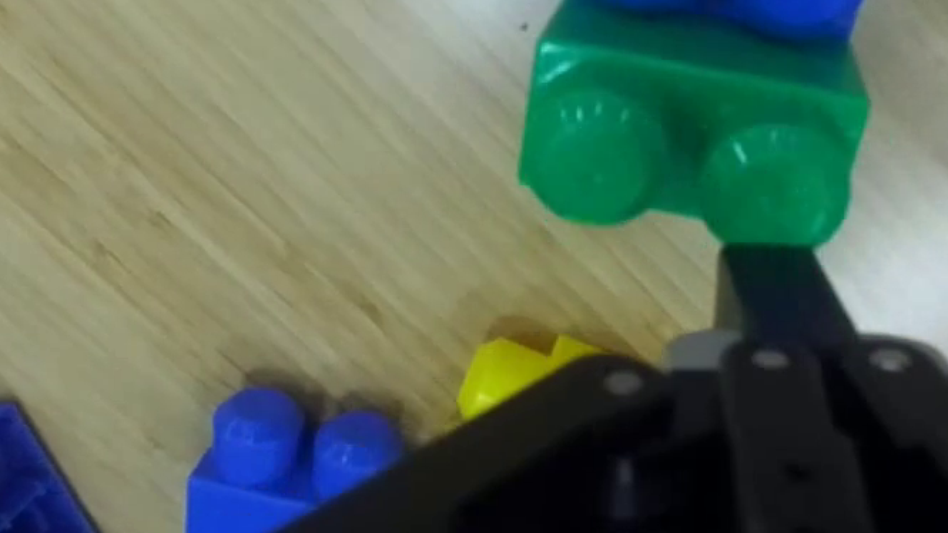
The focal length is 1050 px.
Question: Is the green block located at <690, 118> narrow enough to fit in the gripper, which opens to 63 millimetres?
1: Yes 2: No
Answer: 1

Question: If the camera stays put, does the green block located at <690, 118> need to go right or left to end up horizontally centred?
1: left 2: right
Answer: 1

